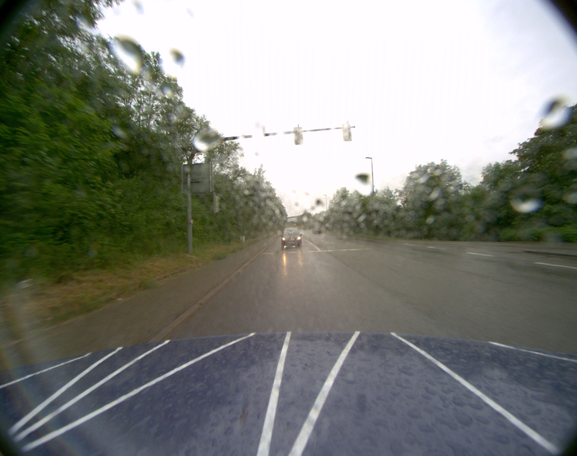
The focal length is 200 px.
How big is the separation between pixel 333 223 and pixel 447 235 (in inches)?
1291

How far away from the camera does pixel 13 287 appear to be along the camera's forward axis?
3.79 m

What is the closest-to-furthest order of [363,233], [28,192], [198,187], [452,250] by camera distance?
[28,192]
[198,187]
[452,250]
[363,233]

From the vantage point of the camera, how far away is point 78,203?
403 cm

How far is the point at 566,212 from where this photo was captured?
17371 millimetres

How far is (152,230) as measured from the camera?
302 inches

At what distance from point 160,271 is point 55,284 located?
9.20 feet

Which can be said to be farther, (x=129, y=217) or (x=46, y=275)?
(x=129, y=217)

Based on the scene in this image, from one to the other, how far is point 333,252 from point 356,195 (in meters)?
29.8

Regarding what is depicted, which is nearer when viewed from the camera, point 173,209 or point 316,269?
point 316,269

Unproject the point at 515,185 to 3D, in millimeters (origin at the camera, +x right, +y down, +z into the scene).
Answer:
(24372, -4866, 21869)

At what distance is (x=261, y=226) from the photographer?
108 feet

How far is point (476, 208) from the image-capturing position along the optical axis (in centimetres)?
2682

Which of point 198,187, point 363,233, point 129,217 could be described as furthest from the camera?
point 363,233

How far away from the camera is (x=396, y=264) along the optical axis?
8560mm

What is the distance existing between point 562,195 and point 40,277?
32.3 m

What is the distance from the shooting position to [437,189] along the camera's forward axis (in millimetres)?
24581

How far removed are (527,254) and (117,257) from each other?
16.7m

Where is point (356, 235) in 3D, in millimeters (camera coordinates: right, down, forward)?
(9786, 748, 29573)

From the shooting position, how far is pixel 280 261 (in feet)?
33.6

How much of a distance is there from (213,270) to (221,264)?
1394mm

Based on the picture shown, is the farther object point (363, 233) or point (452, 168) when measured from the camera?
point (452, 168)

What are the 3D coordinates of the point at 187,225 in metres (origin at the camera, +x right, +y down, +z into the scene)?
(-4.70, -0.22, 9.31)
